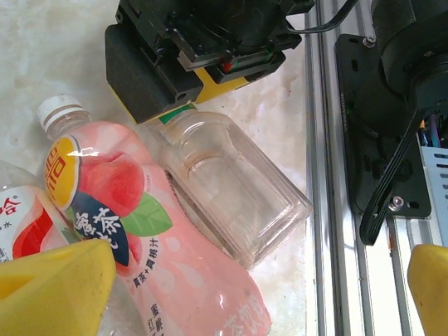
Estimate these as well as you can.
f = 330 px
[request] gripper close to the pink peach-label bottle at (141,245): should it move right or left to back off?
(1) right
(2) left
[reply] (1) right
[request] Taking the aluminium rail at (331,145) as the fixed target, in which direction, right or left, must the pink peach-label bottle at (141,245) travel within the frame?
(1) left
(2) right
[reply] (2) right
[request] When the aluminium rail at (331,145) is moved to the pink peach-label bottle at (141,245), is the motion up or down in the image?
(1) up
(2) down
[reply] (2) down
